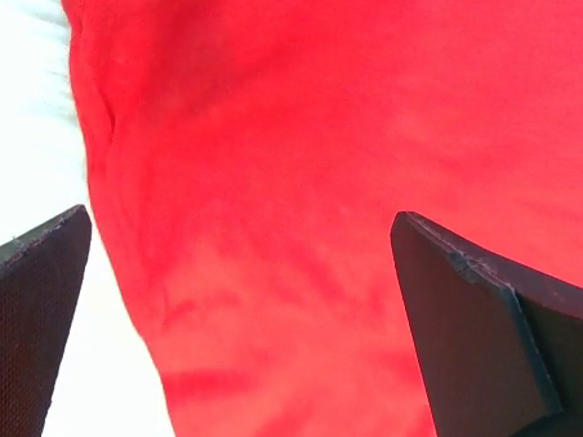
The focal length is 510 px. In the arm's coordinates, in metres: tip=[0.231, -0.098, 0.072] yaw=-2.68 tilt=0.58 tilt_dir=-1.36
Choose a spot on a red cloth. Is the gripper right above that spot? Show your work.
Red cloth: at (334, 40)
Where the gripper would land: (221, 156)
Error right in the picture ≈ 0.046 m
Error up in the picture ≈ 0.047 m
Picture right, in the arm's axes = (cos(yaw), sin(yaw)) = (cos(-2.68), sin(-2.68)) = (-0.895, -0.445)
Picture up, in the arm's axes = (-sin(yaw), cos(yaw)) = (0.445, -0.895)
Move = error right * picture right + error up * picture up = 0.046 * (-0.895, -0.445) + 0.047 * (0.445, -0.895) = (-0.020, -0.063) m
Goal = tip + move = (0.231, -0.098) + (-0.020, -0.063) = (0.211, -0.161) m
Distance to move = sqrt((-0.020)^2 + (-0.063)^2) = 0.066 m
Lined up (within 0.02 m)? 0.066 >= 0.02, so no
